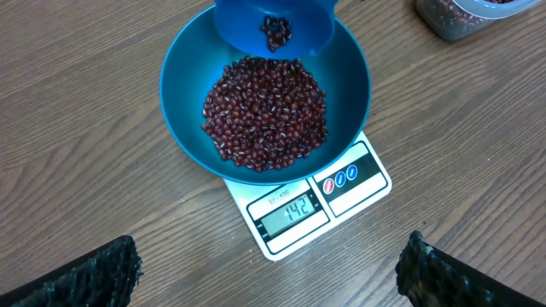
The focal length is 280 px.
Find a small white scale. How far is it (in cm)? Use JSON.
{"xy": [291, 211], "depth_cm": 27.8}
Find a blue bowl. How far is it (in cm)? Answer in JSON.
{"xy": [200, 52], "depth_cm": 25.6}
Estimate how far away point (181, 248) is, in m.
0.282
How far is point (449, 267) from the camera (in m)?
0.073
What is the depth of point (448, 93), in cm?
33.5
